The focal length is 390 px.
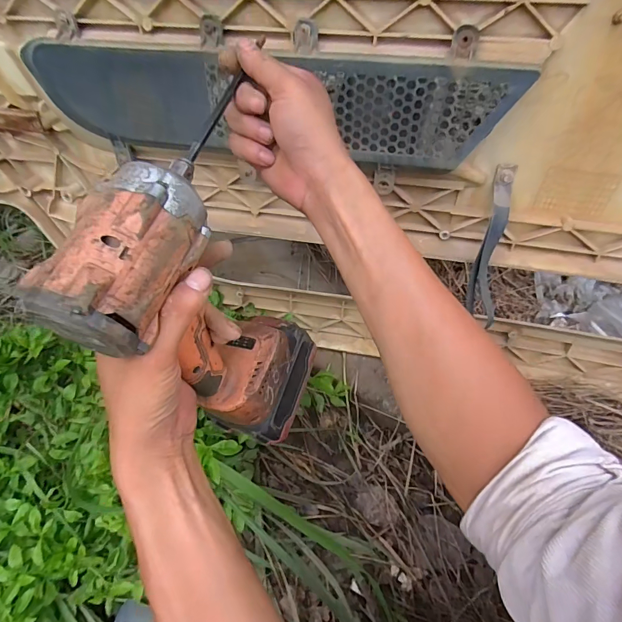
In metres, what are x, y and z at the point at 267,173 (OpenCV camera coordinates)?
(-0.035, -0.112, 0.320)

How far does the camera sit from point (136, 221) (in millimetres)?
209

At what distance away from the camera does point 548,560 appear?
0.610 ft

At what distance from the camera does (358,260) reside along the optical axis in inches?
11.28

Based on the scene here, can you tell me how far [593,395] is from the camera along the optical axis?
0.56m

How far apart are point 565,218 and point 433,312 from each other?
32.1 cm

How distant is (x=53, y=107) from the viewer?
1.655 feet

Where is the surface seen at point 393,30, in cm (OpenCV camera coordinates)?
(8.1, -27.7, 38.7)

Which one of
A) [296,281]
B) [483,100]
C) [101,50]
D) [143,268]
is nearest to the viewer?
[143,268]

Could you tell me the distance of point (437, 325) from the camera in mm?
260

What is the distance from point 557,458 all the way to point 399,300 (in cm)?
13.0

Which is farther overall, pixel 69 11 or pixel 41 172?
pixel 41 172

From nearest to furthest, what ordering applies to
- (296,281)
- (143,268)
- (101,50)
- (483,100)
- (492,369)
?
(143,268), (492,369), (483,100), (101,50), (296,281)

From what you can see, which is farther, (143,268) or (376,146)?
(376,146)

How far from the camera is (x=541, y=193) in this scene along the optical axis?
46.0cm

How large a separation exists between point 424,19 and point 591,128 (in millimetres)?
204

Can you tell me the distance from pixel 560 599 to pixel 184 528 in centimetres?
20.1

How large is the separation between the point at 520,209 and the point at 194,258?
407 mm

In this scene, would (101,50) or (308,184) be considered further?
(101,50)

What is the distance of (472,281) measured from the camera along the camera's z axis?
19.12 inches

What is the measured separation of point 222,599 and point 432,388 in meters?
0.18

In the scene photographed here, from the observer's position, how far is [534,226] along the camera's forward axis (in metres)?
0.48

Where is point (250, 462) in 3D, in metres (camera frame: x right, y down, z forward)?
(-0.095, 0.236, 0.611)
